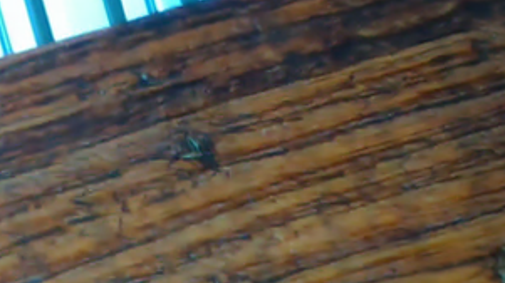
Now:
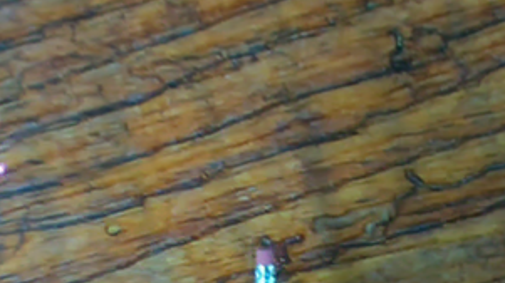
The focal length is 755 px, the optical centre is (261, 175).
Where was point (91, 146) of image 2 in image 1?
out of view
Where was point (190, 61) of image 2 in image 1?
out of view
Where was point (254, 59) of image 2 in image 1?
out of view
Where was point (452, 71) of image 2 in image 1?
out of view
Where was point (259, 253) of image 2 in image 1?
out of view
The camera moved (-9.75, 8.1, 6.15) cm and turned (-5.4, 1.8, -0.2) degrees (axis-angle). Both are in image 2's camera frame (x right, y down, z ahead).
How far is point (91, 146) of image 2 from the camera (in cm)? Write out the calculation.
In image 1: out of view, so can't triangulate
Depth by eye ≈ 33.5 cm
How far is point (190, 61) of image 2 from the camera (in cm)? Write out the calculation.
In image 1: out of view, so can't triangulate
Depth by eye ≈ 33.5 cm
